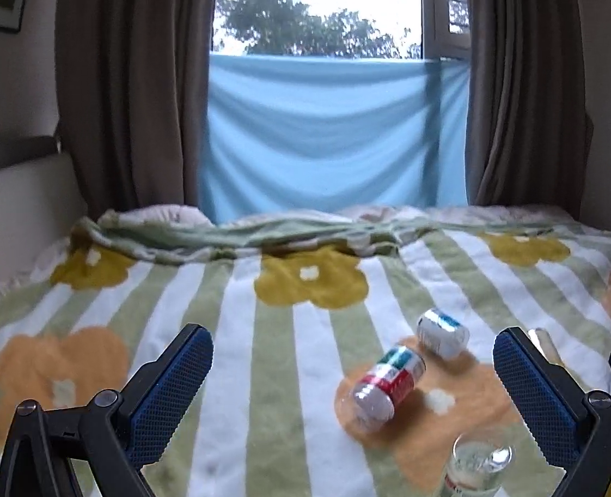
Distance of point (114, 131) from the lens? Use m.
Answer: 0.952 m
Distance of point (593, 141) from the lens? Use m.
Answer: 0.954 m
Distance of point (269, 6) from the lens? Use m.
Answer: 1.039 m
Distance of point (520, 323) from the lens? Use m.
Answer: 0.527 m
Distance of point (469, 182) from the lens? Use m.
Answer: 1.215 m
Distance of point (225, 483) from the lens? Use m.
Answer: 0.308 m
